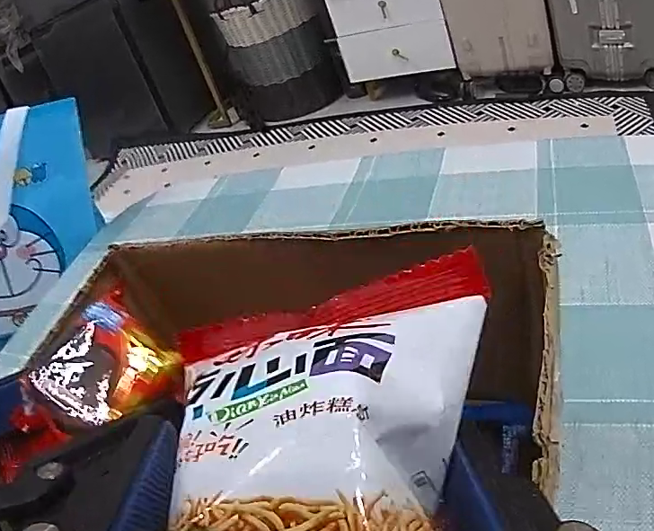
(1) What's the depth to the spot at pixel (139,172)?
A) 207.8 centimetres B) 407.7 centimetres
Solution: A
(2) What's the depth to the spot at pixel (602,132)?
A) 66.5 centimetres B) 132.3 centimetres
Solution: B
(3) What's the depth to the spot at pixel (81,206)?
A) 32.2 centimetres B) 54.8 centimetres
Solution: B
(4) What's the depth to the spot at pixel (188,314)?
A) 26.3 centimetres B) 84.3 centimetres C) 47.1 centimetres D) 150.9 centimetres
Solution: A
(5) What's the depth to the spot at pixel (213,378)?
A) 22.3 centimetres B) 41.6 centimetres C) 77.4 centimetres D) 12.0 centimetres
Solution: D
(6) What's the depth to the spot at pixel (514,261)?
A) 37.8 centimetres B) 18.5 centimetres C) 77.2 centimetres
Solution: B
